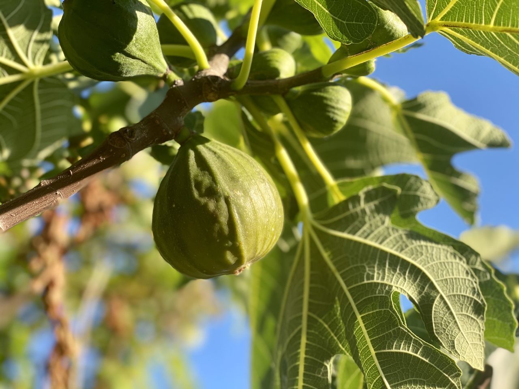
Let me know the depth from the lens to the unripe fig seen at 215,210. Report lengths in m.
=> 0.239m
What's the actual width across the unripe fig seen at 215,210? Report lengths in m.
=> 0.041m
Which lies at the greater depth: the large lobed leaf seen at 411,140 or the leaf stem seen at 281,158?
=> the large lobed leaf
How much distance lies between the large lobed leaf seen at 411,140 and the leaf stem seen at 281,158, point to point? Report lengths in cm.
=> 9.5cm
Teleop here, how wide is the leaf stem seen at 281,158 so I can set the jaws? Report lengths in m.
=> 0.004m
